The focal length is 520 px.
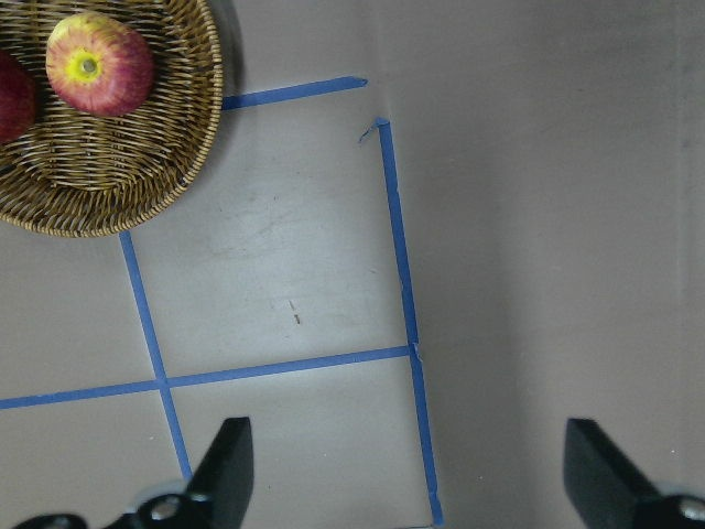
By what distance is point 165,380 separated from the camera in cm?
48.3

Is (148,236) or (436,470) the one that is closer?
(148,236)

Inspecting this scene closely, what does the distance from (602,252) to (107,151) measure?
0.43m

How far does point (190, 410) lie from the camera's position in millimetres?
490

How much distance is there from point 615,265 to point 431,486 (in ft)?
0.90

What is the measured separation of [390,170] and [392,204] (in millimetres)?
29

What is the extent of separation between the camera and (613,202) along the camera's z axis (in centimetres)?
43.4

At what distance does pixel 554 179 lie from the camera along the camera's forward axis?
429 millimetres

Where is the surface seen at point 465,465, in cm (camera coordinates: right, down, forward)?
(10.0, 19.7, 50.1)

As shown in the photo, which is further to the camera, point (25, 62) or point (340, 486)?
point (340, 486)

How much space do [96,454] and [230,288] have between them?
0.23 m

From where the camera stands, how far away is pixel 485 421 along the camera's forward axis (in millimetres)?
488

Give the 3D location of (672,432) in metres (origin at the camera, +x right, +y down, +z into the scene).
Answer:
(0.297, 0.162, 0.490)

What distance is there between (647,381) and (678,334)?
0.170ft

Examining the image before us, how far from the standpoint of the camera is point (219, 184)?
1.426 ft

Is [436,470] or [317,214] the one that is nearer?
[317,214]

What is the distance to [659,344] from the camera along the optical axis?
467 mm

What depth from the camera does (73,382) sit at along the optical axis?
1.592ft

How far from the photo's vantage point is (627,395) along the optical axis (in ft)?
1.57

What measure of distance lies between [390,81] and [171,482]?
0.43 meters

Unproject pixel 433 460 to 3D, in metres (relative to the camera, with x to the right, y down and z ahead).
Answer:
(0.069, 0.191, 0.500)
